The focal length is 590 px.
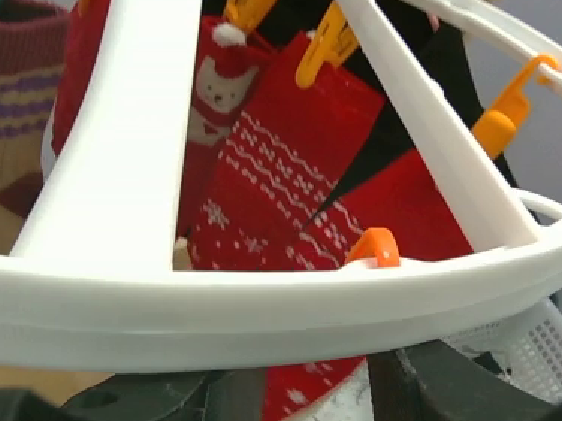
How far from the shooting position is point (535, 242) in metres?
0.116

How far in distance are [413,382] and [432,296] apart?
2.4 cm

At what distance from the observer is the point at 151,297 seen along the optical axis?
0.279ft

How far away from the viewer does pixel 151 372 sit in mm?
92

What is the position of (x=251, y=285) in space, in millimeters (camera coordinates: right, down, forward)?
(-4, 11, 87)

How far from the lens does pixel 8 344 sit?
88mm

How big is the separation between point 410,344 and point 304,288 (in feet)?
0.072

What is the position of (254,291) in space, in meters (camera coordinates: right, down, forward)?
(-0.004, 0.012, 0.088)

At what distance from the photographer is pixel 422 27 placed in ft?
1.100

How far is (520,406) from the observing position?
0.071 m

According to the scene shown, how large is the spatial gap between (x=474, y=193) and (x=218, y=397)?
8.5cm

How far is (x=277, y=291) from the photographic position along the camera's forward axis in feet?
0.296

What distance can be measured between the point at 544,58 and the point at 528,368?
2.077 ft

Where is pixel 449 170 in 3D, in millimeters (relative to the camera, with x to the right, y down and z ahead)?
(44, -10, 150)

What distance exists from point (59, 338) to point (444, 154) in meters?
0.106

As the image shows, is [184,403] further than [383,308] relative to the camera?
No

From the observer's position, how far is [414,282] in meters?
0.099

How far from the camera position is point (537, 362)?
0.753 m
